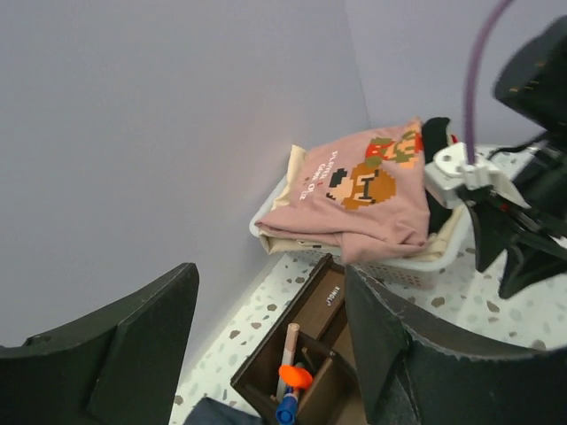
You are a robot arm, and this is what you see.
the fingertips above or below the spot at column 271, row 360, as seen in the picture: Above.
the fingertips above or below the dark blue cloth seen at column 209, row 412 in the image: Above.
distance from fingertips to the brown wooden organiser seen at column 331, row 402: 312 millimeters.
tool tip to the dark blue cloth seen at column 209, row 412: 433 millimeters.
